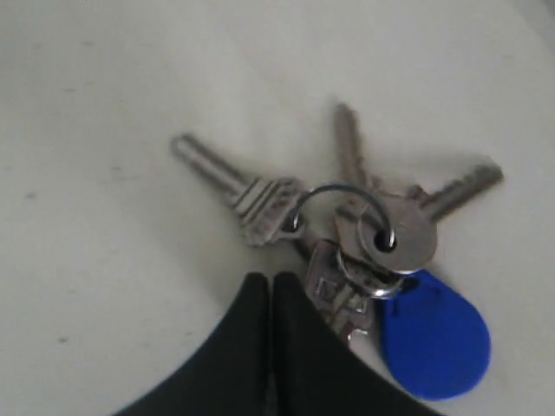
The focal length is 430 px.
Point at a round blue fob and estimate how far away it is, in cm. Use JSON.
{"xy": [436, 342], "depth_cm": 12.0}
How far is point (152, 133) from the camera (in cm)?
13.9
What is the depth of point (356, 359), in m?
0.08
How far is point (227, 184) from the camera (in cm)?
13.6
